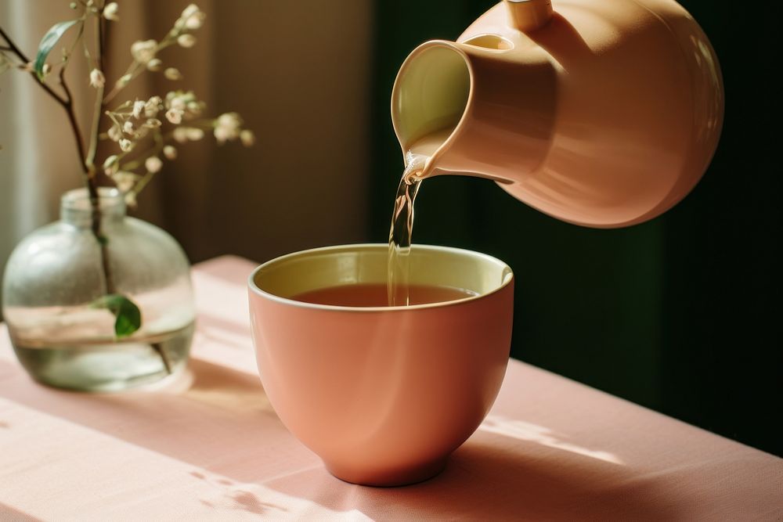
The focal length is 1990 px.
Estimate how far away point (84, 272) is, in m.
0.99
